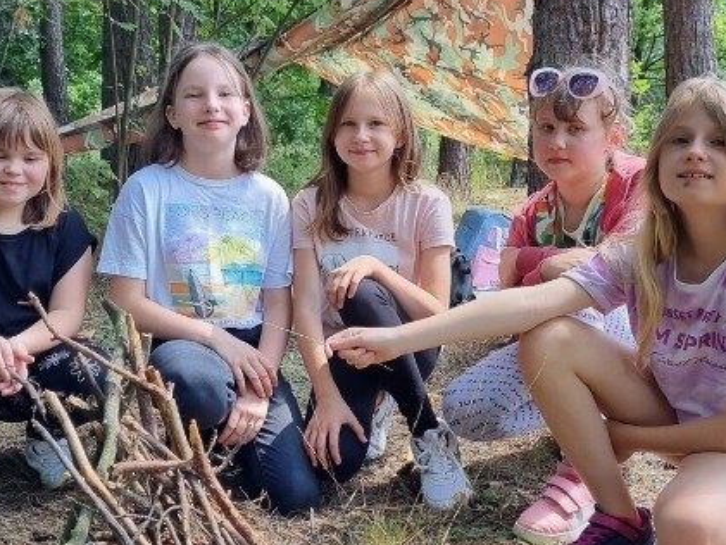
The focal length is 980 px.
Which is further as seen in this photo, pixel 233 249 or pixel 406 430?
pixel 406 430

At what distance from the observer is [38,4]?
22.7ft

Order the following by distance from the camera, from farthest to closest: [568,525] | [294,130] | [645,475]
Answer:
[294,130] → [645,475] → [568,525]

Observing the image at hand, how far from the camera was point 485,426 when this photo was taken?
2482 mm

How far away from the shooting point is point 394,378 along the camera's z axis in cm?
252

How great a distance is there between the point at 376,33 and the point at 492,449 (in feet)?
12.3

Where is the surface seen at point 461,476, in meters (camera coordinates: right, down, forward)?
(0.25, 0.52, 2.51)

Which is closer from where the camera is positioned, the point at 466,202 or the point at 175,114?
the point at 175,114

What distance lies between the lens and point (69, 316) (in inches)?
99.0

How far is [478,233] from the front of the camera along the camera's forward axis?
4575 mm

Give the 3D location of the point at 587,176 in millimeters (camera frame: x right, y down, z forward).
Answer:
(583, -249, 2564)

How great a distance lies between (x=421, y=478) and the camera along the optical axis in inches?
99.3

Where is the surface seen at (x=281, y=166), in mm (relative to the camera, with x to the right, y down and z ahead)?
(-685, -895, 8298)

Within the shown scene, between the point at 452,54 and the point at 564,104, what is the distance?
12.7ft

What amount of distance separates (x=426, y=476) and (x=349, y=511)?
0.21 metres

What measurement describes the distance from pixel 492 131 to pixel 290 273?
399cm

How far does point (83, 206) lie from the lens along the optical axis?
19.4ft

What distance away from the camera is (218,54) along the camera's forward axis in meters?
2.61

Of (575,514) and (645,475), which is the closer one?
(575,514)

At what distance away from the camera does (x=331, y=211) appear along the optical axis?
263cm

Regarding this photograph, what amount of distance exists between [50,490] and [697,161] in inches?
68.9

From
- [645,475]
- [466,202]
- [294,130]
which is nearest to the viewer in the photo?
[645,475]

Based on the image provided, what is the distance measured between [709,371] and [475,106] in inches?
176
